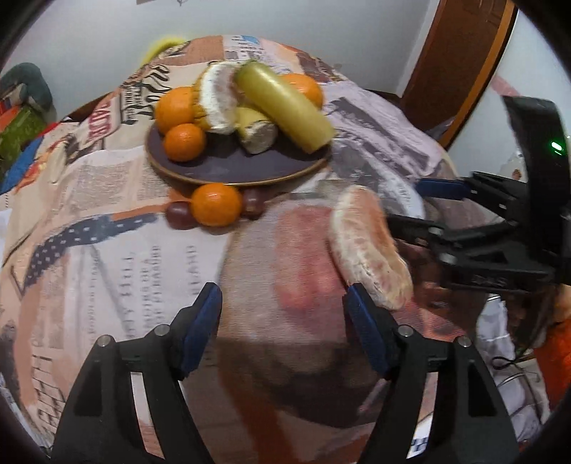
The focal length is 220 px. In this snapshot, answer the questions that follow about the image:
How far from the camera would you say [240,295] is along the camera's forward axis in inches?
4.70

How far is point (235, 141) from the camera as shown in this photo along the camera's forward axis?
0.203m

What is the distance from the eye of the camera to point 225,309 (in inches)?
4.44

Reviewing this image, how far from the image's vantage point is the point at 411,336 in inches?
2.53

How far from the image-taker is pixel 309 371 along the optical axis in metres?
0.097

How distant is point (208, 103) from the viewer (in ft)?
0.508

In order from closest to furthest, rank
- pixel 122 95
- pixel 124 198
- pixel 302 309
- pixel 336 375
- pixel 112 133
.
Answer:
pixel 336 375
pixel 302 309
pixel 124 198
pixel 112 133
pixel 122 95

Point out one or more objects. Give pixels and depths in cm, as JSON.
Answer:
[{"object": "pink peeled pomelo wedge", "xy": [371, 246], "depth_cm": 12.6}, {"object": "long yellow-green fruit", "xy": [286, 107], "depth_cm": 16.6}, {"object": "dark round plate", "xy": [228, 171], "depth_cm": 17.5}]

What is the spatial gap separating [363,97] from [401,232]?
1.051 feet

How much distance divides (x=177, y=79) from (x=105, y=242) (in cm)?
37.4

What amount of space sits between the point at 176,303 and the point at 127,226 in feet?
0.245

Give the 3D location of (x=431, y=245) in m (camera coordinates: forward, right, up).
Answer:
(0.115, 0.090, -0.010)

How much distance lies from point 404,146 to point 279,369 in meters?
0.327

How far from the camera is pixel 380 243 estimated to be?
0.131 metres

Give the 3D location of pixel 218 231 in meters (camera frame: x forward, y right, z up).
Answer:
(0.146, -0.046, -0.001)

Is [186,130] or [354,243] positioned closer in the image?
[354,243]

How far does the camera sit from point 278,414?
0.081m

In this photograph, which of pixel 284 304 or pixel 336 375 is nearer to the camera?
pixel 336 375
